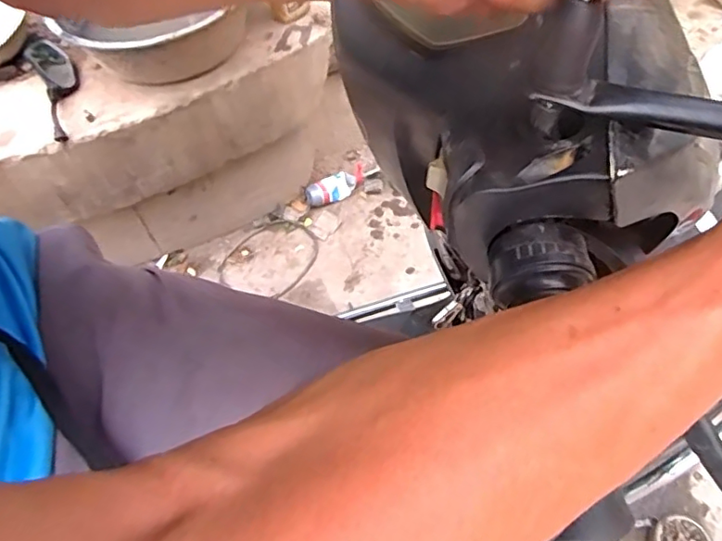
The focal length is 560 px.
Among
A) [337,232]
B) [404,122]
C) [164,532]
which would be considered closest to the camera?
[164,532]

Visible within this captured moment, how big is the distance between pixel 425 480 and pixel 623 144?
6.55 inches

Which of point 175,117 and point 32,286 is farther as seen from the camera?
point 175,117

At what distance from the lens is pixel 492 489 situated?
0.156 meters

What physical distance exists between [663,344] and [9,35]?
1.645 m

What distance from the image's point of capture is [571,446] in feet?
0.535

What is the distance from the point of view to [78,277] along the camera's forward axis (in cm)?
45.8

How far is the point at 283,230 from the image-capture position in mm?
1634

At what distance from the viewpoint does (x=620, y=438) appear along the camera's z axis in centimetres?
16.8

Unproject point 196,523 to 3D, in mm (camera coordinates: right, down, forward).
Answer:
(-46, 71, 157)

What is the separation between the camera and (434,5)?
0.809 ft

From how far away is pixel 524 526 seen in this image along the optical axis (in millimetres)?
160

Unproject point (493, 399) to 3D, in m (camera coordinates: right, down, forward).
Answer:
(0.040, 0.039, 0.167)

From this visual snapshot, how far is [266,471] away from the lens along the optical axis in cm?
17.0

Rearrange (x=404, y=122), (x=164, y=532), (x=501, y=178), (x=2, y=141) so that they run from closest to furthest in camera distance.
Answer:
(x=164, y=532) → (x=501, y=178) → (x=404, y=122) → (x=2, y=141)

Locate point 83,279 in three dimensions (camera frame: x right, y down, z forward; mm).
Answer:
(-219, 8, 458)

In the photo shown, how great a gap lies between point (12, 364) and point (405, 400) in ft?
1.057

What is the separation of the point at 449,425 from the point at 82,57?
1474 mm

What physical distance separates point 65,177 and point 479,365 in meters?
1.273

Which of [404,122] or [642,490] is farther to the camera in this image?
[642,490]

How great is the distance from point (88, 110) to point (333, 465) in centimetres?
128.7

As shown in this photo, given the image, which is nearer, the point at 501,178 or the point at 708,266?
the point at 708,266

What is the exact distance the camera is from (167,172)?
133.3cm
